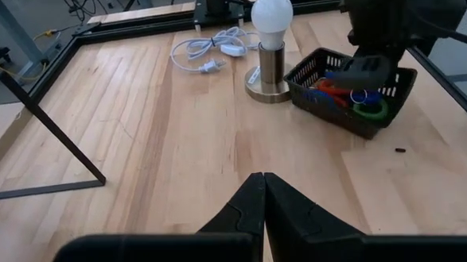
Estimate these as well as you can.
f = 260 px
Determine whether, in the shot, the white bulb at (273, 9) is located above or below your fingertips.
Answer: above
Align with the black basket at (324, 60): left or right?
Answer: right
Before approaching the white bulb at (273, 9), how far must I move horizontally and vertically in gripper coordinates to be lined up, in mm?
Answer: 33 millimeters right, then 106 millimeters up
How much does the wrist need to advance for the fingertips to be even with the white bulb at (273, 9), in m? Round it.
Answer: about 0.29 meters
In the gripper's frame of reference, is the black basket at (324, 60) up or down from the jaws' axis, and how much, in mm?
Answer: 37 millimeters up
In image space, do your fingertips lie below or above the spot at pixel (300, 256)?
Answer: above
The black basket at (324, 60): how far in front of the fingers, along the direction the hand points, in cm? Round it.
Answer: about 34 centimeters
